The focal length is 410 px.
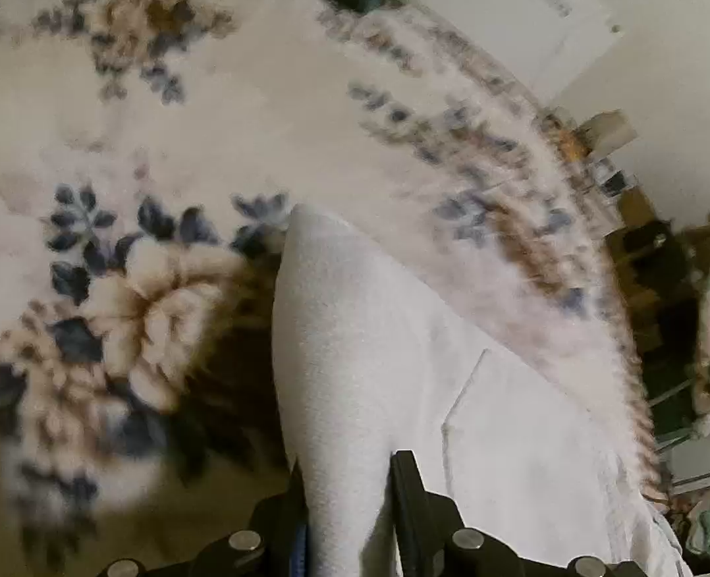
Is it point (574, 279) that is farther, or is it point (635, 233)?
point (635, 233)

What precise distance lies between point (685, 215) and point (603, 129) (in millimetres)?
752

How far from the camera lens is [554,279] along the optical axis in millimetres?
481

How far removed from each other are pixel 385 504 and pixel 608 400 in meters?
0.46

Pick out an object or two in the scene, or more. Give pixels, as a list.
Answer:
- pants [349, 331]
- blanket [20, 127]

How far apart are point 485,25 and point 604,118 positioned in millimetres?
681

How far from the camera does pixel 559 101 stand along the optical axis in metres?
1.47

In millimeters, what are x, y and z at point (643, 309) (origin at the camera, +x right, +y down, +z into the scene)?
(1445, 44, 1655)

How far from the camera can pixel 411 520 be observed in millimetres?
82

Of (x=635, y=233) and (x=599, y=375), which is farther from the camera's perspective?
(x=635, y=233)

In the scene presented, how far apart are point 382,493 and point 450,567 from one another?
35mm

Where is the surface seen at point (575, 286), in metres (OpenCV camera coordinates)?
(0.320, -0.014, 0.526)

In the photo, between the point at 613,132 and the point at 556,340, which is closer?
the point at 556,340

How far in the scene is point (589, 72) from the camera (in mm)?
1323

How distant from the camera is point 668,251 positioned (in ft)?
4.49

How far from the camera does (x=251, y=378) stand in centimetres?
18.2

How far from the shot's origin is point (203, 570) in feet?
0.20

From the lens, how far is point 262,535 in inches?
2.94
